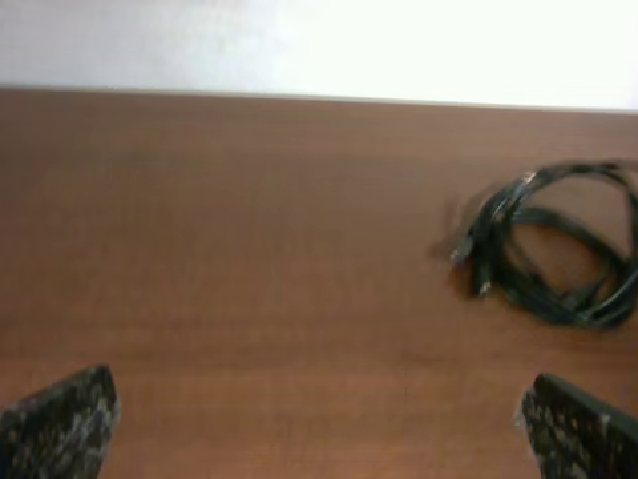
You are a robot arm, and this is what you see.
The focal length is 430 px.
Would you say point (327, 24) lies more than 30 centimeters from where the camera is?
Yes
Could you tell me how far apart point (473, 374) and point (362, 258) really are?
13.0 centimeters
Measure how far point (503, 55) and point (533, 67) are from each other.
5.0 centimeters
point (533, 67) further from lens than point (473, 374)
Yes
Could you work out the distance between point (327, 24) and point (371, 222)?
29.5 centimeters
